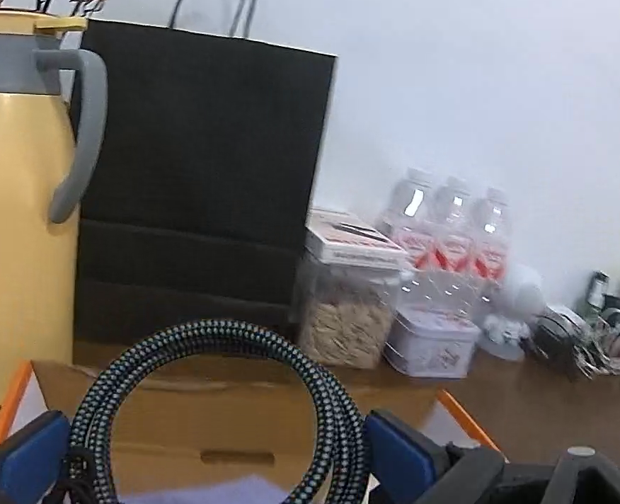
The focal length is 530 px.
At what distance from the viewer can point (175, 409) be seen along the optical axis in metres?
0.360

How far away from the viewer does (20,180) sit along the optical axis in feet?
1.089

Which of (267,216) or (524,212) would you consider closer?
(267,216)

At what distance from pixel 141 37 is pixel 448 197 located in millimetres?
430

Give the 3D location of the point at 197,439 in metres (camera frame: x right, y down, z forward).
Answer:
(-0.082, 0.141, 0.374)

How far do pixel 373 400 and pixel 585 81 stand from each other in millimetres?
623

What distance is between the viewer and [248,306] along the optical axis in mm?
549

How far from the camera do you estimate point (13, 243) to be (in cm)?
33.8

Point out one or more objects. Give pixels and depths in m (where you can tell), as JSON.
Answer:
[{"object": "seed jar", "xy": [347, 318], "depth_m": 0.569}, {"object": "open orange cardboard box", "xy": [223, 403], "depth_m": 0.369}, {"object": "coiled black braided cable", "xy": [336, 417]}, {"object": "tin", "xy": [432, 343], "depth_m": 0.601}, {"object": "black paper bag", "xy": [202, 184], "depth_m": 0.509}]

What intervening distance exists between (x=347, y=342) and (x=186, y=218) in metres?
0.220

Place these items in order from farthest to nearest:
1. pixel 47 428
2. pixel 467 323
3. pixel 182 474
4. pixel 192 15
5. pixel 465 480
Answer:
pixel 467 323, pixel 192 15, pixel 182 474, pixel 47 428, pixel 465 480

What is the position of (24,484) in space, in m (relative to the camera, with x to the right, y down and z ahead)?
(-0.064, 0.053, 0.099)

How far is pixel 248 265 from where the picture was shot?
539mm

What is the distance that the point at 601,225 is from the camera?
0.793 metres

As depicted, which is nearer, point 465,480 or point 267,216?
point 465,480

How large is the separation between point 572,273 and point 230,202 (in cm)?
59.8

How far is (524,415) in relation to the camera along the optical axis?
562 millimetres

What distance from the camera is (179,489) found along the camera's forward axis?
12.96 inches
